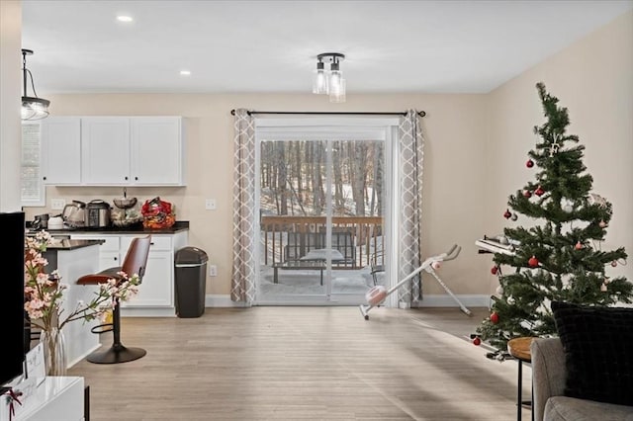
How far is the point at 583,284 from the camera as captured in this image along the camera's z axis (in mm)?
3010

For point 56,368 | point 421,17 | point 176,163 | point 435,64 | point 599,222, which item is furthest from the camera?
point 176,163

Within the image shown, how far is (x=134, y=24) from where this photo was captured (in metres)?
3.86

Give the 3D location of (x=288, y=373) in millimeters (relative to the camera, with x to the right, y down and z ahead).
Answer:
(-209, 1206, 4004)

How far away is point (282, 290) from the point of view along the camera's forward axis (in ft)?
21.8

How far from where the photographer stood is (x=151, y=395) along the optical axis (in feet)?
11.7

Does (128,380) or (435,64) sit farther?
(435,64)

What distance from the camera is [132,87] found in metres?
6.04

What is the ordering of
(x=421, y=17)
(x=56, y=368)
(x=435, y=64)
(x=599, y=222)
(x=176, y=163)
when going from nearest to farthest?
(x=56, y=368), (x=599, y=222), (x=421, y=17), (x=435, y=64), (x=176, y=163)

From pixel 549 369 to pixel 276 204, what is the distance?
4.59m

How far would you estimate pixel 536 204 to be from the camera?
327 centimetres

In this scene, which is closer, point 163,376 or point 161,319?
point 163,376

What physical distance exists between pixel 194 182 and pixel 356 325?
101 inches

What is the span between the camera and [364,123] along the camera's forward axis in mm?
6395

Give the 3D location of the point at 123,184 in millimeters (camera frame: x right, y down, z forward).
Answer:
(-2214, -300, 6188)

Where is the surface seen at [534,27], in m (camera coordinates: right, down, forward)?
(1.57, -1.32, 3.89)

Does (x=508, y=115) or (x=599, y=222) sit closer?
(x=599, y=222)

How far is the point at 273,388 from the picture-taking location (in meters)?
3.68

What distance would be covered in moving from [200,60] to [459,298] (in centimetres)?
397

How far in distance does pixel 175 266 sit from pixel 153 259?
0.25 meters

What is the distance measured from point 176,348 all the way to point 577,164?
11.3 feet

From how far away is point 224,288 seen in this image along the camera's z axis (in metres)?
6.43

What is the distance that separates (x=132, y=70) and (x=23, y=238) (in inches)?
139
